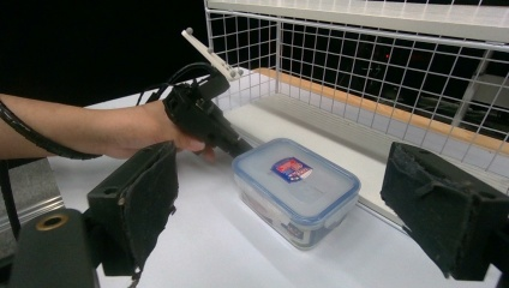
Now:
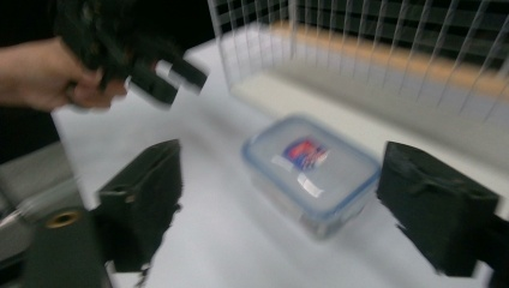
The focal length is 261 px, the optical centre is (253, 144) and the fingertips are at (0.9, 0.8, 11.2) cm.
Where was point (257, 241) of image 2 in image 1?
[244, 249]
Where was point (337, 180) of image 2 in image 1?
[321, 191]
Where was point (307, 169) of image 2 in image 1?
[295, 181]
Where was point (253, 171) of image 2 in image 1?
[245, 181]
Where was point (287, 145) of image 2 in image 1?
[275, 161]
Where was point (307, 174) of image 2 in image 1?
[295, 185]
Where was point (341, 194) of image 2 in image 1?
[324, 203]
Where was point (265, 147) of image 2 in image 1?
[256, 161]
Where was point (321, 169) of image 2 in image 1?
[306, 181]
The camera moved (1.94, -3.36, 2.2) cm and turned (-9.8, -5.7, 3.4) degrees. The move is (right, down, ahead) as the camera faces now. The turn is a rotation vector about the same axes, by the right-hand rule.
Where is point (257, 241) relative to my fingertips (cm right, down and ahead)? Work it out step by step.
Same point in image 1: (244, 249)
Lens distortion: small
Corrected for the turn = (244, 249) rotated by (9.8, 5.7, -3.4) degrees = (274, 200)
Shift in y = 200 − 241 = -41 px
Pixels from centre = 200 − 144 = 56 px
Depth = (focal length × move down − pixels from centre × move ahead) ÷ shift = (261 × (-3.36) − 56 × 2.2) ÷ (-41) = (-876.96 − 123.2) ÷ (-41) = -1000.16 ÷ (-41) = 24.4 cm
Right of the camera = (x − centre x) × depth ÷ focal length = (257 − 253) × 24.4 ÷ 261 = 0.4 cm
Down from the camera = (y − centre y) × depth ÷ focal length = (241 − 144) × 24.4 ÷ 261 = 9.1 cm
From the fingertips = (right, down, depth) − fingertips = (0.4, 9.1, 24.4) − (0.9, 0.8, 11.2) = (-0.5, 8.3, 13.2) cm
Between the fingers? no
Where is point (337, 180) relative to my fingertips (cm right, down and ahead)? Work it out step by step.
Same point in image 1: (321, 191)
Lens distortion: small
Corrected for the turn = (321, 191) rotated by (9.8, 5.7, -3.4) degrees = (350, 142)
Shift in y = 142 − 180 = -38 px
Pixels from centre = 142 − 144 = -2 px
Depth = (focal length × move down − pixels from centre × move ahead) ÷ shift = (261 × (-3.36) − (-2) × 2.2) ÷ (-38) = (-876.96 − (-4.4)) ÷ (-38) = -872.56 ÷ (-38) = 23.0 cm
Right of the camera = (x − centre x) × depth ÷ focal length = (337 − 253) × 23.0 ÷ 261 = 7.4 cm
Down from the camera = (y − centre y) × depth ÷ focal length = (180 − 144) × 23.0 ÷ 261 = 3.2 cm
From the fingertips = (right, down, depth) − fingertips = (7.4, 3.2, 23.0) − (0.9, 0.8, 11.2) = (6.5, 2.4, 11.8) cm
Between the fingers? no
